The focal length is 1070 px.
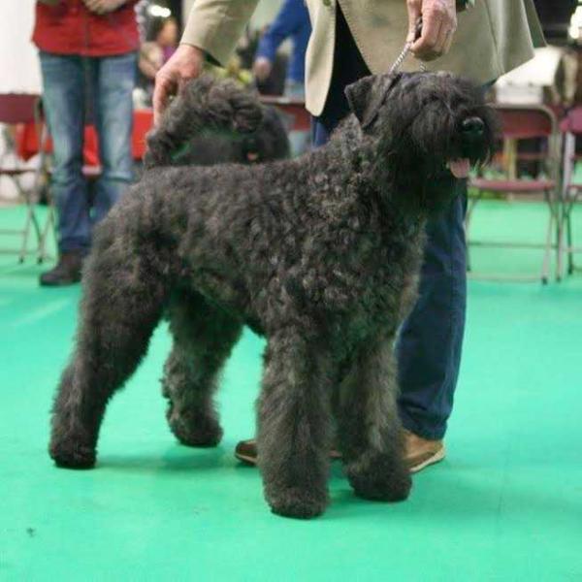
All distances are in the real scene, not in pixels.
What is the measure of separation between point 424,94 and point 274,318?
0.58 m

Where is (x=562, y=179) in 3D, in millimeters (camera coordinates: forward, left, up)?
(6816, -1723, 706)

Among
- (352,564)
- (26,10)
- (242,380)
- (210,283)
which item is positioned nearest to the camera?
(352,564)

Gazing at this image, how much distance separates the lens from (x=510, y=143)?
1167cm

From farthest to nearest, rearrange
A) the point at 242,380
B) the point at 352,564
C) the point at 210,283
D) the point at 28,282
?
the point at 28,282 → the point at 242,380 → the point at 210,283 → the point at 352,564

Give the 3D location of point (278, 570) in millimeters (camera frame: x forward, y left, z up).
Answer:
(2023, 23, -528)

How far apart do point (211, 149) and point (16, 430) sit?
136 cm

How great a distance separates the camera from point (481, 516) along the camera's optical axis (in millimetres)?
2400

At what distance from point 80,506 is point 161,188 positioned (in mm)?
760

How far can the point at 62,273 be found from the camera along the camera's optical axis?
564 cm

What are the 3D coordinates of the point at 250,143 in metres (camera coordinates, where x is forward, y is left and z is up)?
(4.34, 0.16, 0.60)

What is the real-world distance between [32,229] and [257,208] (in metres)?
6.26

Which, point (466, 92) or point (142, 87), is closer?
point (466, 92)

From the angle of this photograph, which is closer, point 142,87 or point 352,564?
point 352,564

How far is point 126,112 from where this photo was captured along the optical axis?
5.44 meters

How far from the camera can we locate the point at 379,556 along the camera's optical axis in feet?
6.96

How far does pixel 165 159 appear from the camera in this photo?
2766 millimetres

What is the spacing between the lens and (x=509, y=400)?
3.45 m

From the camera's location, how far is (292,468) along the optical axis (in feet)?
7.59

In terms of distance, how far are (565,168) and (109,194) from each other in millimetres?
3125

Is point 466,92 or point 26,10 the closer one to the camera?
point 466,92

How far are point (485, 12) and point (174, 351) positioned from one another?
3.86 ft

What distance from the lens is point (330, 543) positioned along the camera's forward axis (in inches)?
86.0
